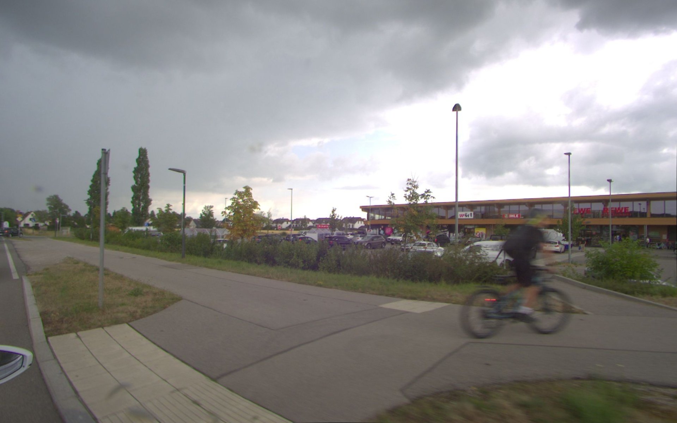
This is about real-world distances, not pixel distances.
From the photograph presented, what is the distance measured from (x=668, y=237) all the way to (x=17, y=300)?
226ft

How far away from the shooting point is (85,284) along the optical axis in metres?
8.02

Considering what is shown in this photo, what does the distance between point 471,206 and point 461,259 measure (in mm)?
68515

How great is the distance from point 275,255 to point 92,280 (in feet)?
26.6

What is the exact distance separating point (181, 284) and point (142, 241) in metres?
26.5

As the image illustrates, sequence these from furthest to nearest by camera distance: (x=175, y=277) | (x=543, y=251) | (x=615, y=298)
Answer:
(x=175, y=277)
(x=615, y=298)
(x=543, y=251)

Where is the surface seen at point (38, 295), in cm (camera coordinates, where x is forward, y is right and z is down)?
(652, -565, 141)

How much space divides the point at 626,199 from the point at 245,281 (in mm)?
68069

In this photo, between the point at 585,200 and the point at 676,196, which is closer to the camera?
the point at 676,196

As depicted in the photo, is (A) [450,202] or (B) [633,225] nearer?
(B) [633,225]

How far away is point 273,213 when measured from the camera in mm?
56549

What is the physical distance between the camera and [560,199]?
60.9m

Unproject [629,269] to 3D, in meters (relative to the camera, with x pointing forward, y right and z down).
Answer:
(10.85, 9.11, 1.57)

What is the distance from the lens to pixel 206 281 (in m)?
9.09

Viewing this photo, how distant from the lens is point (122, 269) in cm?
1152

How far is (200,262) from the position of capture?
1425 cm

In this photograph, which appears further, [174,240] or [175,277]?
[174,240]

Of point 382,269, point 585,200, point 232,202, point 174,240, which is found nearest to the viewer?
point 382,269

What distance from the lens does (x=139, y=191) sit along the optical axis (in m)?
70.3

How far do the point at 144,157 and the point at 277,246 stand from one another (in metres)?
66.6

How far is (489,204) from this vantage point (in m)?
72.1

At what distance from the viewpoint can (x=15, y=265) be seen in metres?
12.3

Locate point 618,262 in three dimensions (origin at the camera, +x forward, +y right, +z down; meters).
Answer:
(11.12, 8.98, 1.36)
